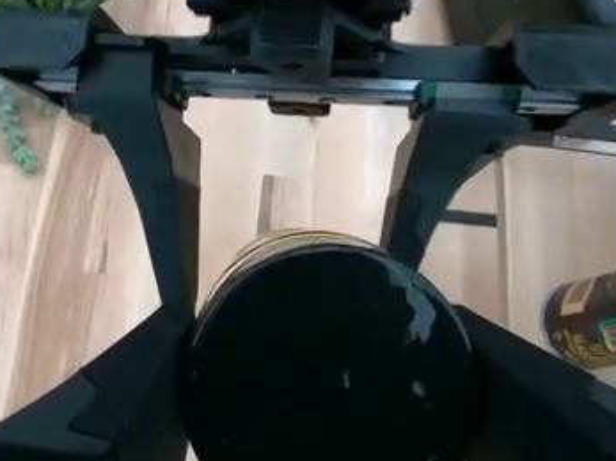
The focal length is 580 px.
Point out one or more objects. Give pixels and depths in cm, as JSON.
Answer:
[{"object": "dark cap", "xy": [329, 385], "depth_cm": 8.9}]

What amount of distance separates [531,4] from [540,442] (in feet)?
1.42

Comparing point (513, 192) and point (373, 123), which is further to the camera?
point (373, 123)

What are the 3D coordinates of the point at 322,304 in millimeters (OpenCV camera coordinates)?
(2, 11, 88)

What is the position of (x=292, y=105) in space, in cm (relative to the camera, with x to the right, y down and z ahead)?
(-0.6, -4.2, 19.2)

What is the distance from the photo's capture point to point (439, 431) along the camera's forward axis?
8.9 cm

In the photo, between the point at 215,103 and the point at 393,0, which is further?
the point at 215,103

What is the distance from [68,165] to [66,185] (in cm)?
1.7

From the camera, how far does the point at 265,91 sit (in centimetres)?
18.1

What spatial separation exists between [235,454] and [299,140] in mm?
428

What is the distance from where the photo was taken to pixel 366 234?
0.49 metres

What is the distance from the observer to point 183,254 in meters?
0.17

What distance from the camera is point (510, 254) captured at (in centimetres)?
34.4

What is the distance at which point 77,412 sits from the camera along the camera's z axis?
0.204ft

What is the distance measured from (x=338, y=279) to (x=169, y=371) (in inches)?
1.11

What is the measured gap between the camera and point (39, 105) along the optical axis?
470 mm

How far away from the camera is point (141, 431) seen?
2.60 inches
